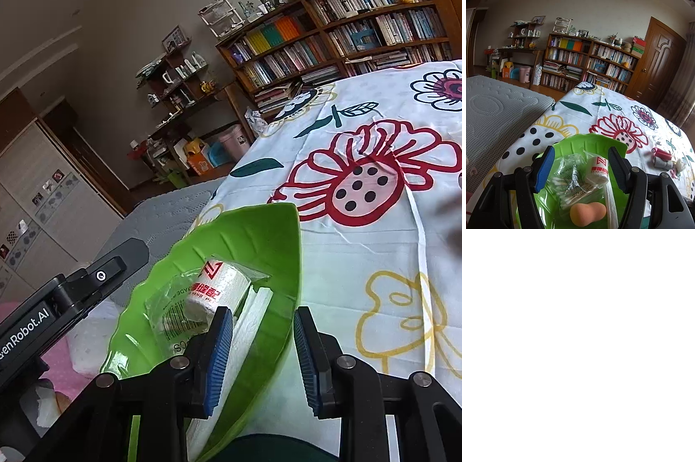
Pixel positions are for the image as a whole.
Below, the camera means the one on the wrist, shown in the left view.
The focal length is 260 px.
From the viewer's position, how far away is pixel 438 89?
22.0 centimetres

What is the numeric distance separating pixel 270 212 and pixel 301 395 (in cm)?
13.2

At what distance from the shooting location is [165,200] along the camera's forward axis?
1.681 metres

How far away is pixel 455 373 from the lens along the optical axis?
0.252ft

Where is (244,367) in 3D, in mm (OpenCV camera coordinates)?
(7, 93, 159)

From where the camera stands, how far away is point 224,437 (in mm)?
95

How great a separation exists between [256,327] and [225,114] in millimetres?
2557

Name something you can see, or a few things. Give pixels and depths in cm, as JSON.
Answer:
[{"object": "bandage roll", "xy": [217, 291], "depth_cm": 17.0}]

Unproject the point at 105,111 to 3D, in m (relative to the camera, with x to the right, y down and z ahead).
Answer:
(-1.995, -1.844, 3.345)

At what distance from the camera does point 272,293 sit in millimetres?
179

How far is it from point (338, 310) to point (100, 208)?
3.365m

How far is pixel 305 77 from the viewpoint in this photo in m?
1.559

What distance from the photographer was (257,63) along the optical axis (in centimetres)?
170.6

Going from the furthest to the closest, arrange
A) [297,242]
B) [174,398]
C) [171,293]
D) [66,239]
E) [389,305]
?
[66,239], [171,293], [297,242], [389,305], [174,398]

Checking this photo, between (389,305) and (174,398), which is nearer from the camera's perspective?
(174,398)

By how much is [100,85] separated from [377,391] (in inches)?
161.16

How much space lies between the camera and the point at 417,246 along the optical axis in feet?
0.450

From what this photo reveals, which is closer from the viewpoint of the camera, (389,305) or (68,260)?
(389,305)
